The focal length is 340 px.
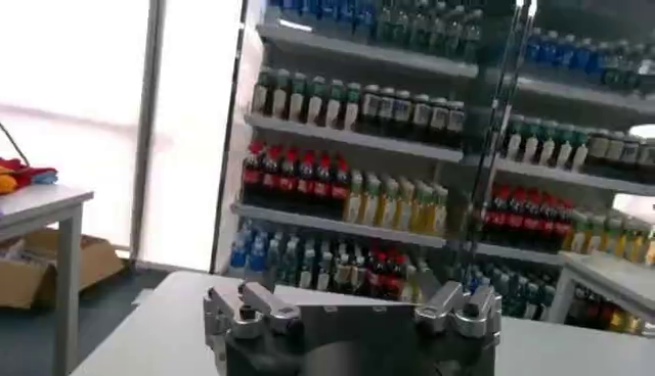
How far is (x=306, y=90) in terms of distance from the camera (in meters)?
1.347

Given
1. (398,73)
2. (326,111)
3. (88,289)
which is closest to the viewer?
(326,111)

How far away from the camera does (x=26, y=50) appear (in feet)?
5.997

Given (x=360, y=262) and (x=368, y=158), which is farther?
(x=368, y=158)

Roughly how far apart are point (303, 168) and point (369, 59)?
509 mm

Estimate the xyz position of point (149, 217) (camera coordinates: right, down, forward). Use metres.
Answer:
(-1.063, 0.148, 2.001)

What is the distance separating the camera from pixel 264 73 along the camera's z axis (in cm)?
132.0

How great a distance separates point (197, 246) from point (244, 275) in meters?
0.798

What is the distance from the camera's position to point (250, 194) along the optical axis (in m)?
1.375

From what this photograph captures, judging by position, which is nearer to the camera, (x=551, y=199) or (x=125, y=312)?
(x=551, y=199)

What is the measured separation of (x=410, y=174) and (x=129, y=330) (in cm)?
147.1

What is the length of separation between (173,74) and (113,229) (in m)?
0.991

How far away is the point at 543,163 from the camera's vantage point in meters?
1.418

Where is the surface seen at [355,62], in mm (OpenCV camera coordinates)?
(118, -561, 1459)

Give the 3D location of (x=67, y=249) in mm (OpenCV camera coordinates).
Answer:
(-748, 165, 957)

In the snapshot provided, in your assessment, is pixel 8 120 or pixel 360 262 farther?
pixel 8 120

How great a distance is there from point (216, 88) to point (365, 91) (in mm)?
963

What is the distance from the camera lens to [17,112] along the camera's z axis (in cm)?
188.1

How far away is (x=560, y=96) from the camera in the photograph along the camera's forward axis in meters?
1.388

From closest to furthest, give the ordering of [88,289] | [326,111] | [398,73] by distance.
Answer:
[326,111], [398,73], [88,289]

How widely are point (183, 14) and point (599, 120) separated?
2239mm

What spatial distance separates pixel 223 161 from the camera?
1220 mm

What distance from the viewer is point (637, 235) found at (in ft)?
4.757
